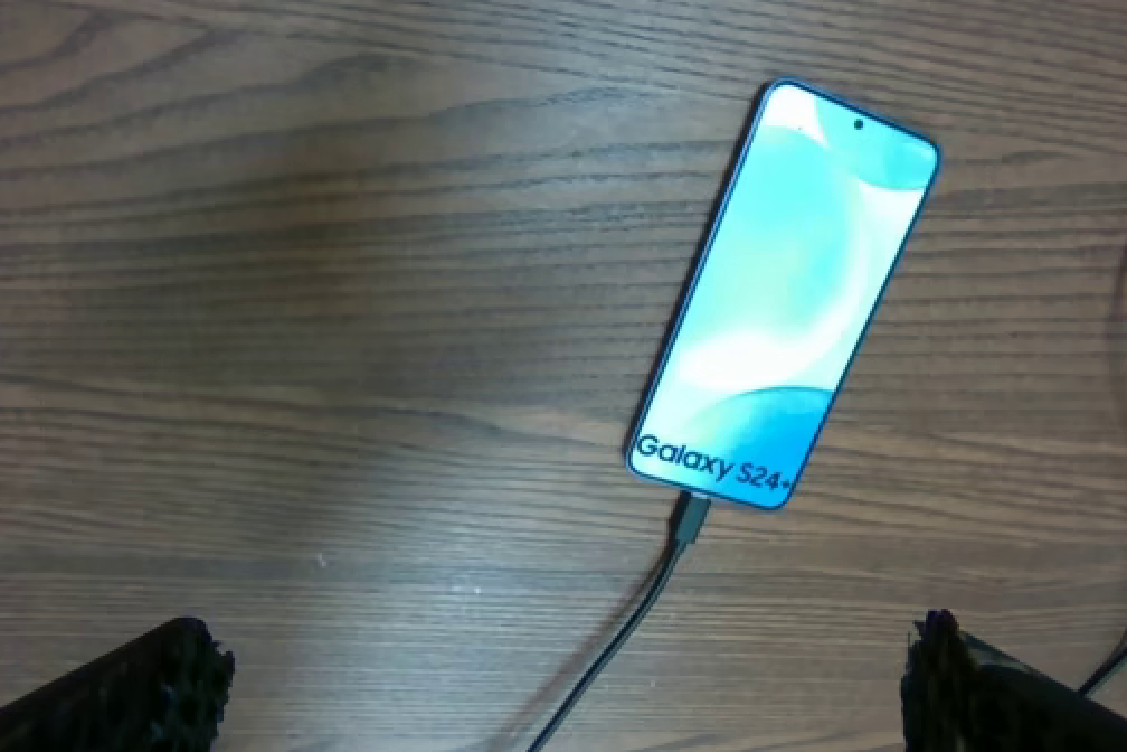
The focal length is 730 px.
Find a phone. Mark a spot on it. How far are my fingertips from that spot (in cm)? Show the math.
Where the fingertips would meet: at (568, 662), depth ≈ 9.5 cm
Phone: at (832, 175), depth ≈ 27.4 cm
Ahead = object depth - fingertip depth = 27.4 - 9.5 = 17.9 cm
Right of the fingertips ≈ 9.9 cm
Down from the fingertips ≈ -12.1 cm
Straight-line distance = √(ahead² + right² + down²) = √(17.9² + 9.9² + (-12.1)²) = 23.8 cm
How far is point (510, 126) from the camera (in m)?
0.260
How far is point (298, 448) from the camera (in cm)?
28.5
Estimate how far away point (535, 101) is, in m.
0.259
